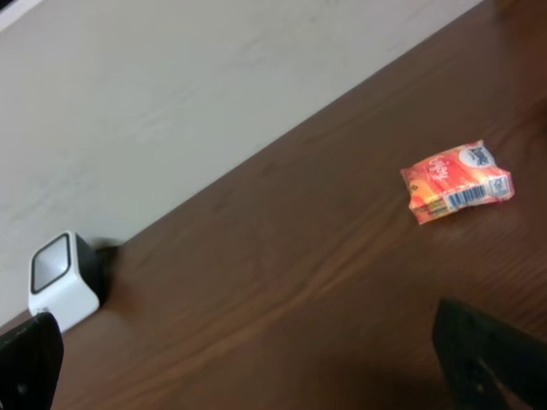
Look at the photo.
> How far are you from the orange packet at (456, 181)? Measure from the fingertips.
About 11 in.
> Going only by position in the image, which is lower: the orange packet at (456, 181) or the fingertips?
The fingertips.
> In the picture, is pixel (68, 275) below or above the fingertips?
Above.
